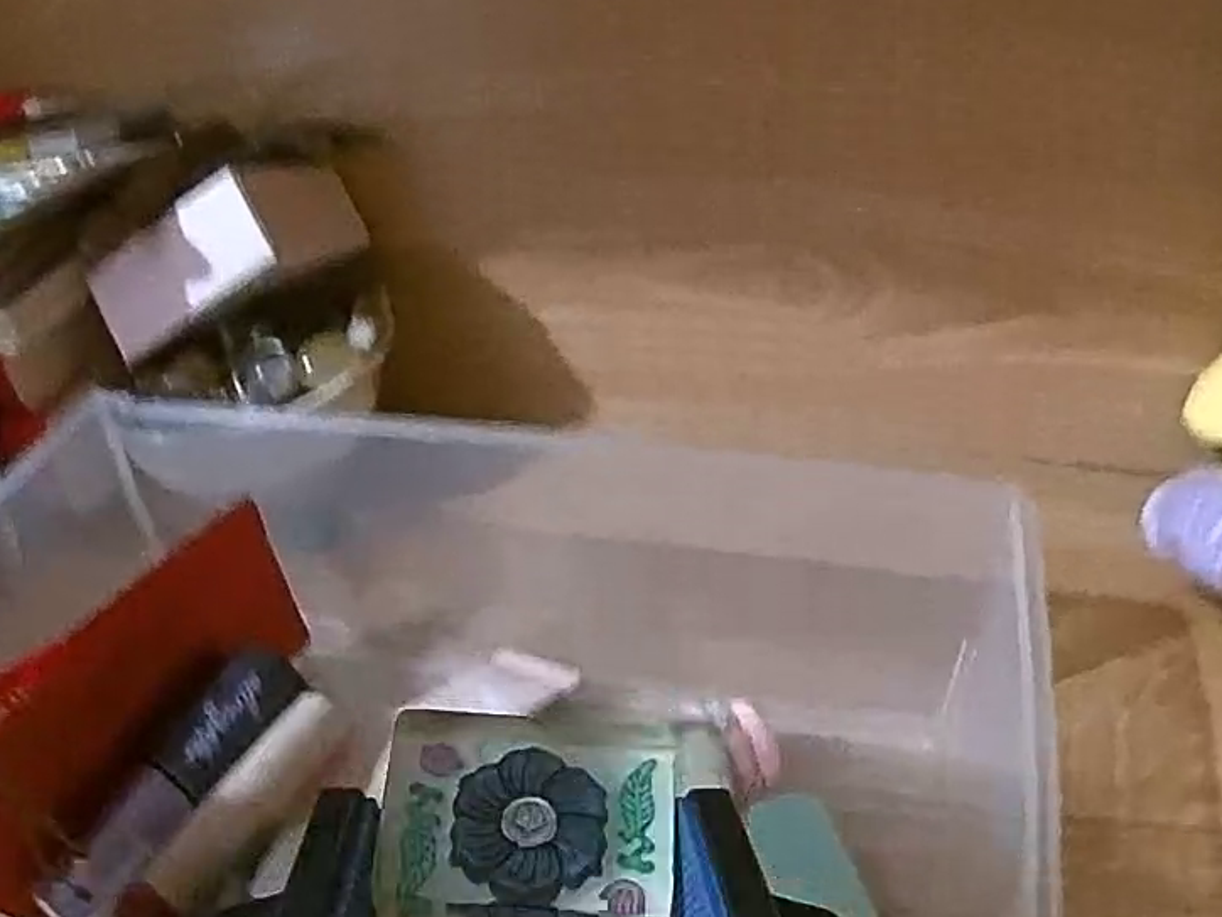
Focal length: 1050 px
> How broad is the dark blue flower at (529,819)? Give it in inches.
0.7 inches
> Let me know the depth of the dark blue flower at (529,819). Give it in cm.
12.1 centimeters
